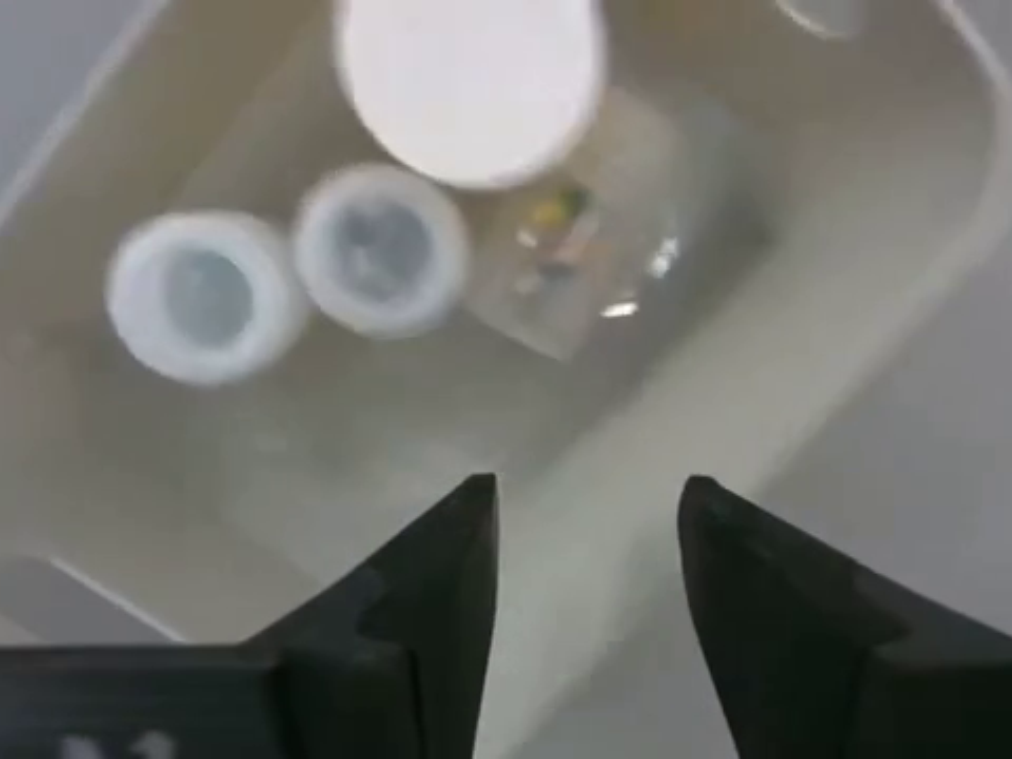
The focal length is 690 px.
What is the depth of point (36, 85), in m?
0.17
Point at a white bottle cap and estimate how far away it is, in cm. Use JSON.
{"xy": [207, 302], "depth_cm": 13.3}
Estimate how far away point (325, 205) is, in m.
0.13
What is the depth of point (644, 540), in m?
0.22
